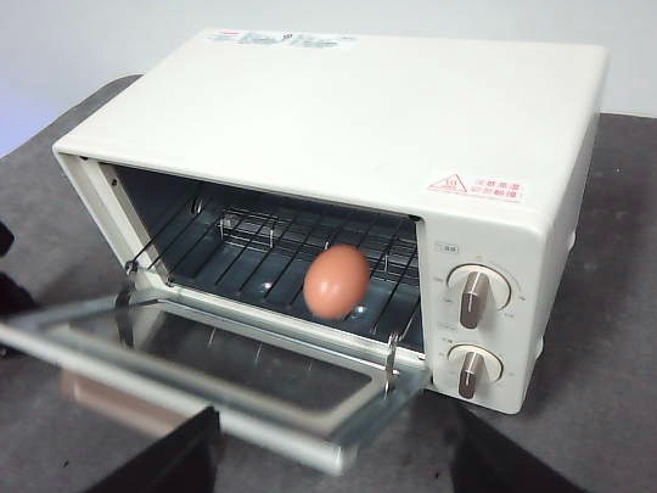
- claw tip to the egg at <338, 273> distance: 0.283 meters
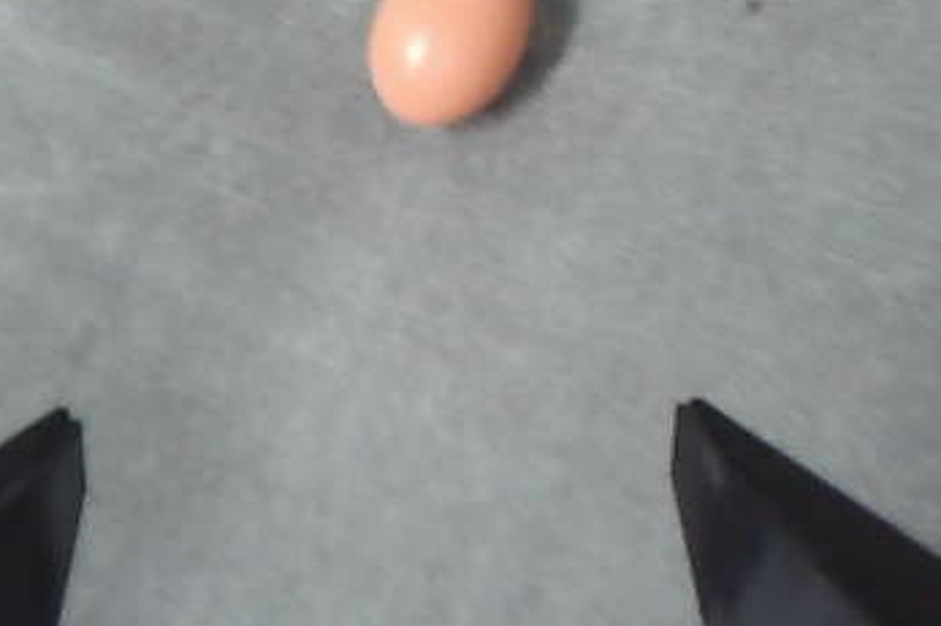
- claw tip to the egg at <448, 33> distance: 0.229 meters
